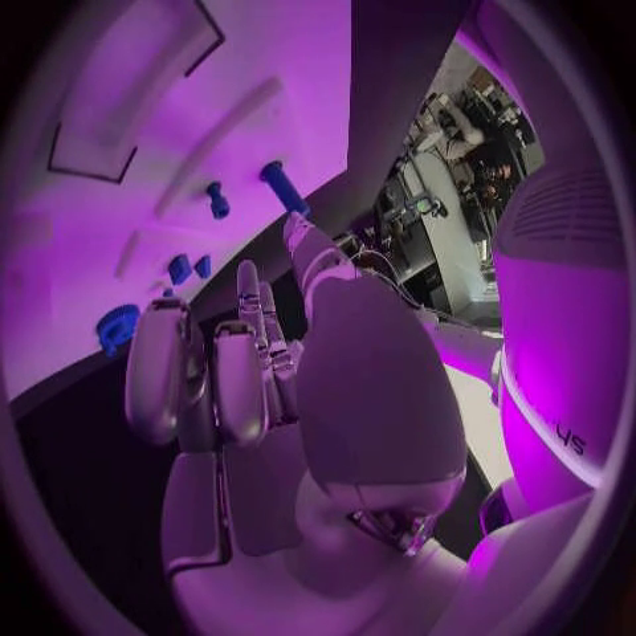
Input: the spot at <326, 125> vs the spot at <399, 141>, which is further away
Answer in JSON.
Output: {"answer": "spot at <399, 141>"}
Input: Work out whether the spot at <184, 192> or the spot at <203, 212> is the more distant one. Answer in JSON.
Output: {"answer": "spot at <203, 212>"}
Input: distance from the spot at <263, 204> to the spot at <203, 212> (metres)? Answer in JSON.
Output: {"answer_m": 0.072}
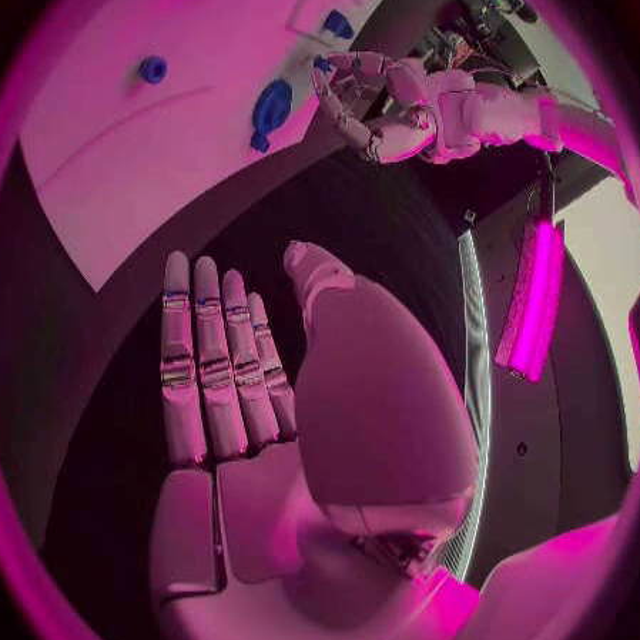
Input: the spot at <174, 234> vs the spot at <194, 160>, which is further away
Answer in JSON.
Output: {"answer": "spot at <174, 234>"}
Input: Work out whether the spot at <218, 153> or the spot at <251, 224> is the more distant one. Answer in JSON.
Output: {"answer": "spot at <251, 224>"}
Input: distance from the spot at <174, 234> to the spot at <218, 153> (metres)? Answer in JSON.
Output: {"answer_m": 0.100}
